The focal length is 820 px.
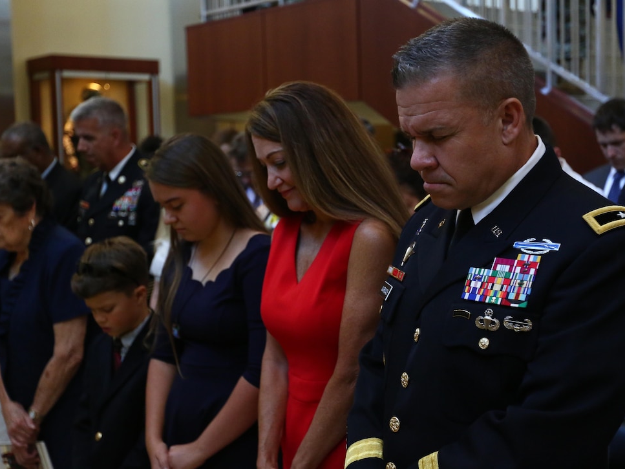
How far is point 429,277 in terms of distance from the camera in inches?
61.5

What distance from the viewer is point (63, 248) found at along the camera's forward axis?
10.3ft

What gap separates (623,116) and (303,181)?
272cm

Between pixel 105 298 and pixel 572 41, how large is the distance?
3.63 meters

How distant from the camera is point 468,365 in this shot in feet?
4.62

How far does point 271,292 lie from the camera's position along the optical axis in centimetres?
215

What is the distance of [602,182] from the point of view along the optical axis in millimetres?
4380

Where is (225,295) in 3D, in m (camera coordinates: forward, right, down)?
(2.40, -0.25, 0.18)

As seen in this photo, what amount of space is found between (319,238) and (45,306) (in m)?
1.39

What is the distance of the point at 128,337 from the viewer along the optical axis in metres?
2.88

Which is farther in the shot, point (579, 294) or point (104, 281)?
point (104, 281)

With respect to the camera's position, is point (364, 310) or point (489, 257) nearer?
point (489, 257)

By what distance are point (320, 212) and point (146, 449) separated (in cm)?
106

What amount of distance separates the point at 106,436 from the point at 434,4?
13.3 ft

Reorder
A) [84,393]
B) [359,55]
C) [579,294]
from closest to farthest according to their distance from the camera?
[579,294] → [84,393] → [359,55]

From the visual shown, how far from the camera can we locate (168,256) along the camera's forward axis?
2718mm

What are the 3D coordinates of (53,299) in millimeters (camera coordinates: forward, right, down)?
(3053, -961, 240)

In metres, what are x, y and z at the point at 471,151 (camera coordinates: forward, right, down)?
(1.43, 0.28, -0.15)

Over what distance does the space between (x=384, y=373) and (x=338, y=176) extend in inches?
22.5

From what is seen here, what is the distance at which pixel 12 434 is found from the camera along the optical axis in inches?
121

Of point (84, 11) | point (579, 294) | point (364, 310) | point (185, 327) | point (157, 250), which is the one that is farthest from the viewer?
point (84, 11)

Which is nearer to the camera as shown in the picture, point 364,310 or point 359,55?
point 364,310

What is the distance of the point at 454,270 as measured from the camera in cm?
150
